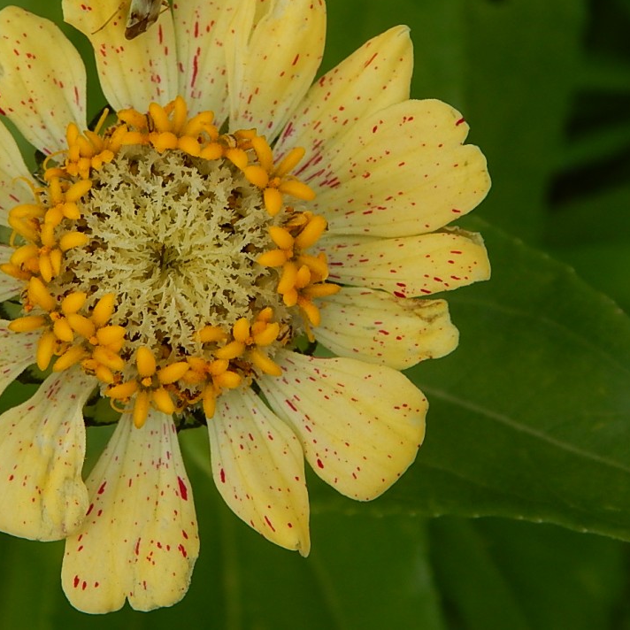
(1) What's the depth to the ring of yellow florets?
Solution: 11.8 centimetres
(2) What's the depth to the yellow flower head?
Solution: 11.8 centimetres
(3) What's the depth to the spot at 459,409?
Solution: 12.6 centimetres
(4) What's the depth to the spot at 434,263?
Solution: 11.3 centimetres
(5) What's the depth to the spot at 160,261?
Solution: 11.8 centimetres
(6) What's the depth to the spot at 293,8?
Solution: 11.5 centimetres
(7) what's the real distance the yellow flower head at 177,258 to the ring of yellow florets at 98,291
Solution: 0.6 centimetres
